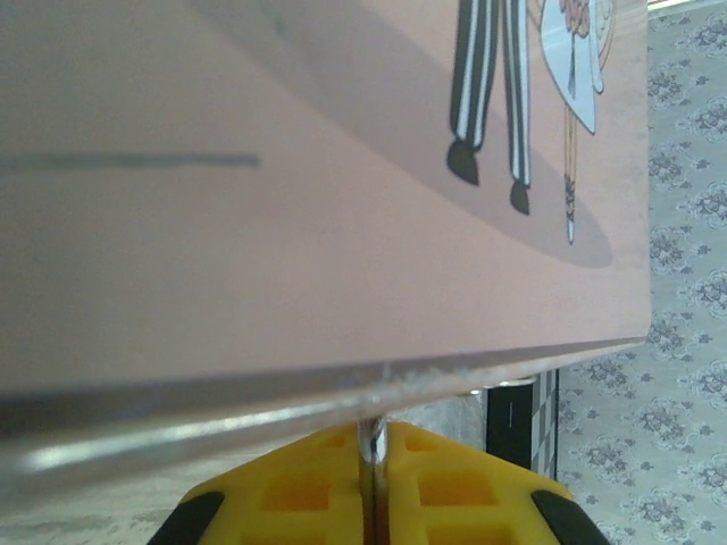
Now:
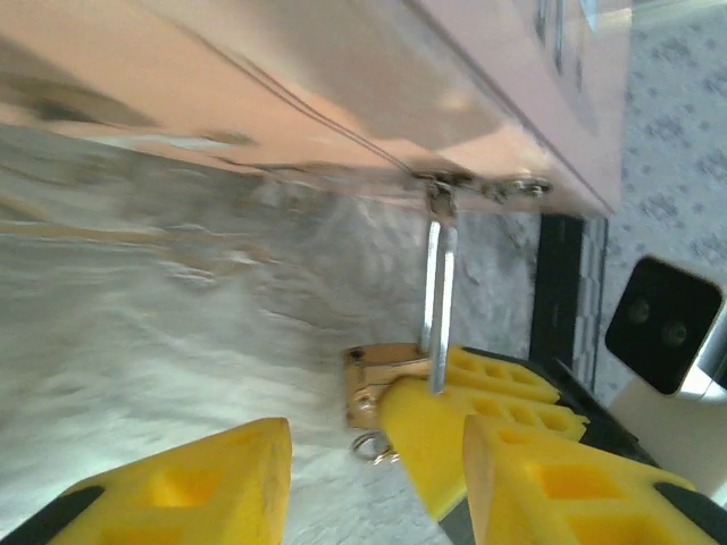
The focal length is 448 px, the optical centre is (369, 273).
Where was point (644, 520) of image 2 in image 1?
on the gripper
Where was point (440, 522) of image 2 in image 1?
out of view
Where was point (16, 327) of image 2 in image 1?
out of view
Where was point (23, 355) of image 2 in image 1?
out of view
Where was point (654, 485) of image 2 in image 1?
on the gripper
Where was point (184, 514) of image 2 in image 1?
on the gripper
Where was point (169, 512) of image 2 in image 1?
on the gripper
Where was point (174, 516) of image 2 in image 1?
on the gripper
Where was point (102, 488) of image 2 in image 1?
on the gripper
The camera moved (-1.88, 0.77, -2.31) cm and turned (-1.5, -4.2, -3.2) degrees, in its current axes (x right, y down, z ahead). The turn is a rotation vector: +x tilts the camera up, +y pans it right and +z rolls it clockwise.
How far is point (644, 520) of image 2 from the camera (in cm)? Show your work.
Match in image 1: it moves with the camera, so can't triangulate
Estimated depth ≈ 5.6 cm
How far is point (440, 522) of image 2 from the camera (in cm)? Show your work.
Match in image 1: out of view, so can't triangulate
Estimated depth ≈ 13.0 cm
